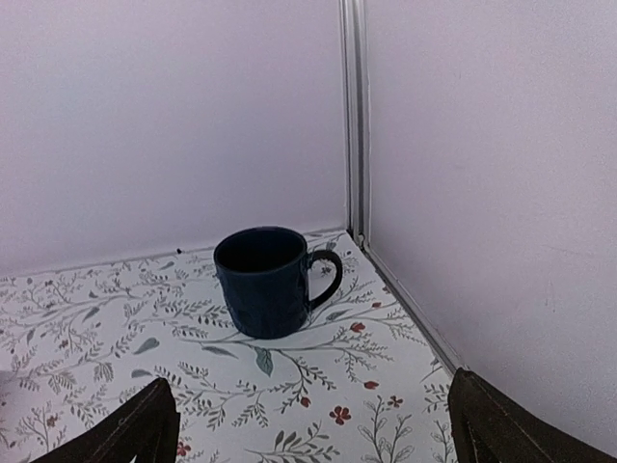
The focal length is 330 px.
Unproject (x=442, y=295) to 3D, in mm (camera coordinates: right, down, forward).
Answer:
(149, 74, 343)

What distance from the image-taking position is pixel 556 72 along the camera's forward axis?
154mm

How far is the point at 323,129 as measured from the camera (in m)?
0.495

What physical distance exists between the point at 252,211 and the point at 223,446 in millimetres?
372

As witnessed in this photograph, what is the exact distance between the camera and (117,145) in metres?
0.426

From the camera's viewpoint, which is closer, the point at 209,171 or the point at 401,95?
the point at 401,95

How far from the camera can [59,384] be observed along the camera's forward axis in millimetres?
240

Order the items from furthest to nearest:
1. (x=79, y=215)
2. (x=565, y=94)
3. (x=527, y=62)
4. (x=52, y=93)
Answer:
(x=79, y=215) > (x=52, y=93) > (x=527, y=62) > (x=565, y=94)

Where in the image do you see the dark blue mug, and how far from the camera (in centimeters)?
[264,280], 27.2 centimeters

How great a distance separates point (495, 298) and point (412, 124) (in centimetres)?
21.4

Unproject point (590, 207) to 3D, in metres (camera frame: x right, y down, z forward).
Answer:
(0.176, -0.014, 0.153)

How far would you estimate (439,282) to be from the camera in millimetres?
350

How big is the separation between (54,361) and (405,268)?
453 mm

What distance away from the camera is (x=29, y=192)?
1.339 feet

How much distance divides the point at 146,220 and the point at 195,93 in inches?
8.43

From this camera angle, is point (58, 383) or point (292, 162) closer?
point (58, 383)

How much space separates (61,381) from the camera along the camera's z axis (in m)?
0.244

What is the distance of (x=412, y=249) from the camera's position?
1.335 feet
